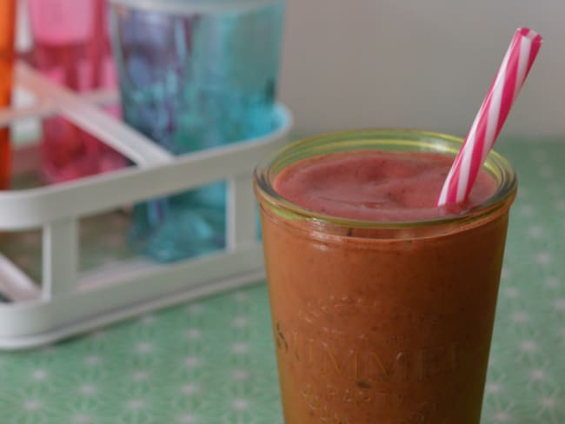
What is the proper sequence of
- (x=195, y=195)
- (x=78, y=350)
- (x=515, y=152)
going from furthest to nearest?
(x=515, y=152) > (x=195, y=195) > (x=78, y=350)

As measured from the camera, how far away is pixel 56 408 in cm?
63

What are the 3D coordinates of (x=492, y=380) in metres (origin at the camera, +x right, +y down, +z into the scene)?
(0.14, 0.11, 0.66)

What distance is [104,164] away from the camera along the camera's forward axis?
91cm

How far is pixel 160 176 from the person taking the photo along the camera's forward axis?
73cm

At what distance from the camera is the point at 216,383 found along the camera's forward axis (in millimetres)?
656

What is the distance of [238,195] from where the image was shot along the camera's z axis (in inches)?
30.1

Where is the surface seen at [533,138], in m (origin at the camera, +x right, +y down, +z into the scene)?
(0.27, -0.08, 1.05)

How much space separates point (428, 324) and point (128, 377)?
0.27 m

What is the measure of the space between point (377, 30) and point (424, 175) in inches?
24.1

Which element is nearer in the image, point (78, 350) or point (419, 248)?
point (419, 248)

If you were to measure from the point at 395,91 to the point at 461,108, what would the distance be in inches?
3.1

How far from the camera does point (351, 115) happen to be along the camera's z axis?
114 centimetres

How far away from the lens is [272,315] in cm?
53

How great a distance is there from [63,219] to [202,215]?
171mm

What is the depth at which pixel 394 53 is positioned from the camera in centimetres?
110

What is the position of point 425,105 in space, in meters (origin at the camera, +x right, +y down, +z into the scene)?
(0.17, -0.12, 1.12)

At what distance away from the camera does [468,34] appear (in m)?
1.07

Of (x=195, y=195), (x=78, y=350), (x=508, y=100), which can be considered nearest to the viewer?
(x=508, y=100)

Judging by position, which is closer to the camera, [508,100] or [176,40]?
[508,100]

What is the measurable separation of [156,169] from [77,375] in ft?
0.53

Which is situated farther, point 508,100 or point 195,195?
point 195,195

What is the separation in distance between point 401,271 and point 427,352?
0.17ft
